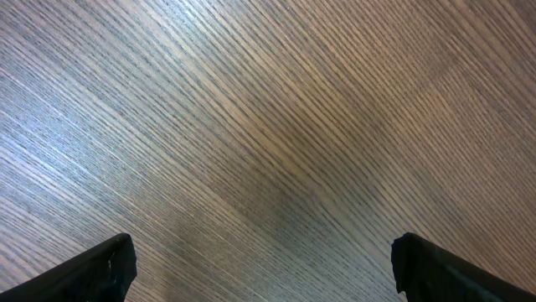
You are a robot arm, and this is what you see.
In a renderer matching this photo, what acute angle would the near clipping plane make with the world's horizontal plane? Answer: 12 deg
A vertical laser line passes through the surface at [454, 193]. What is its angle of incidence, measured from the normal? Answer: 0 deg
